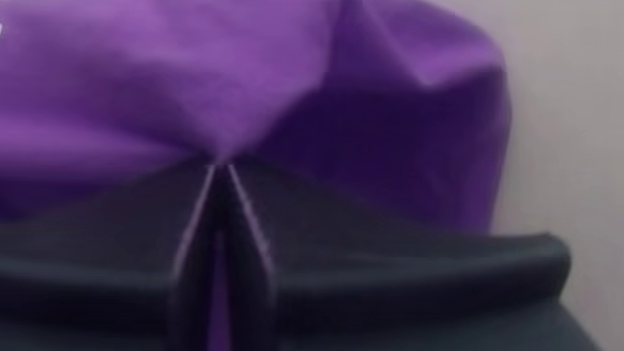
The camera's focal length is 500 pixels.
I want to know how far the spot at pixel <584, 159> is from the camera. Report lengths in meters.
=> 0.172 m.
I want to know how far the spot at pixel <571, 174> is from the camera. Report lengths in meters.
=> 0.174 m.
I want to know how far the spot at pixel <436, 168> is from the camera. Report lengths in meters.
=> 0.168 m.
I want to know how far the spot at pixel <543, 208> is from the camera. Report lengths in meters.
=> 0.177 m.
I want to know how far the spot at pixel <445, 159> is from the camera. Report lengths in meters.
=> 0.167 m.
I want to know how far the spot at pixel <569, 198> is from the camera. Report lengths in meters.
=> 0.175 m.
